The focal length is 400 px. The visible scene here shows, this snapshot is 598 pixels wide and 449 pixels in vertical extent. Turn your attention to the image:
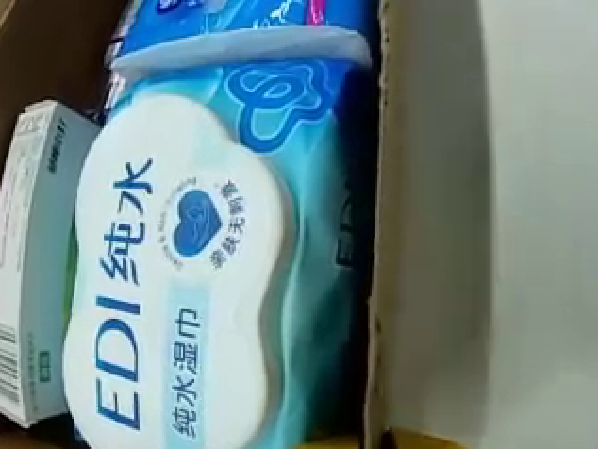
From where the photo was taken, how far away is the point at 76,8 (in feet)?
0.485

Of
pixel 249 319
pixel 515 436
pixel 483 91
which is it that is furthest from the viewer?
pixel 483 91

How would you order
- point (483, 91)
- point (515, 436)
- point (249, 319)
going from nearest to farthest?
point (249, 319)
point (515, 436)
point (483, 91)

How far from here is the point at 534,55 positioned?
0.447 ft

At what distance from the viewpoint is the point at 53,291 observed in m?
0.124

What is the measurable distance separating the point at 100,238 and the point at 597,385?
17.1 cm

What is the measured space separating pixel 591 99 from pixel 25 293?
0.224 m

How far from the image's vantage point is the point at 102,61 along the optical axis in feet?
0.556

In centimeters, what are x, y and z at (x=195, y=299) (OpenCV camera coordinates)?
(-2.5, 1.7, 9.1)

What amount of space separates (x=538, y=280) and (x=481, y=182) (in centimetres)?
4.1

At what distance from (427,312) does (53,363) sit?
13.8cm

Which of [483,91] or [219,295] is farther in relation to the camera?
[483,91]

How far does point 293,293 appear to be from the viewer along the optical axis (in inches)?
3.59

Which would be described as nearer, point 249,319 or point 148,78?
point 249,319

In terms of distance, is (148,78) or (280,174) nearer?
(280,174)

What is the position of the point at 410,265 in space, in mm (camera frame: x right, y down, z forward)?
(39, 14, 137)

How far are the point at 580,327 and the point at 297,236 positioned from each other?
4.17 inches

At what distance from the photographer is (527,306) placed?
0.120m

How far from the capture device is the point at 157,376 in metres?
0.092

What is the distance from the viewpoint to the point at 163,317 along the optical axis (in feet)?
0.306

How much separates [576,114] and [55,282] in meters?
0.207

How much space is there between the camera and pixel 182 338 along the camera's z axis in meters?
0.091

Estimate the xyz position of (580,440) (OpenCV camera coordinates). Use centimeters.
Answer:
(10.0, 7.9, 10.3)
